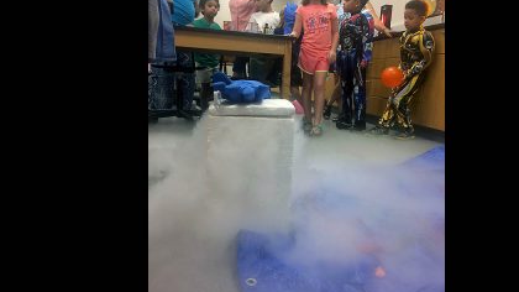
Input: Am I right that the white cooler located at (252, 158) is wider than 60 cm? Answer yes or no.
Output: no
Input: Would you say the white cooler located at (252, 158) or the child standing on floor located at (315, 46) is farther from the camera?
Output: the child standing on floor
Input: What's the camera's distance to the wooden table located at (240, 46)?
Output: ~346 cm
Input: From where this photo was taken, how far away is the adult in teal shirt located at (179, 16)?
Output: ~396 cm
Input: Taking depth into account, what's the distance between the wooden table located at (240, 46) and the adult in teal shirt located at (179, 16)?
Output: ~85 cm
